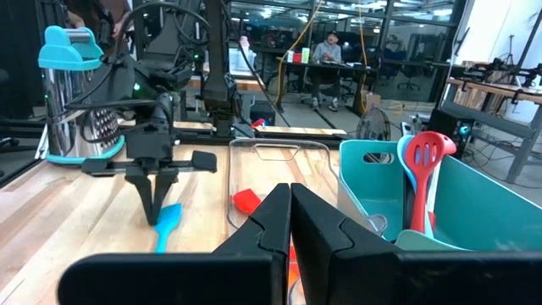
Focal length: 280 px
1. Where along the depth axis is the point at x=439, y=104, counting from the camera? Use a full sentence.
The photo places the point at x=439, y=104 at a depth of 3.143 metres.
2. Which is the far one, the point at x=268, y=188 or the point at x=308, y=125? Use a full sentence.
Between the point at x=268, y=188 and the point at x=308, y=125, the more distant from the lens is the point at x=308, y=125.
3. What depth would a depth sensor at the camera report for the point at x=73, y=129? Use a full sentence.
The distance from the camera to the point at x=73, y=129 is 0.523 metres.
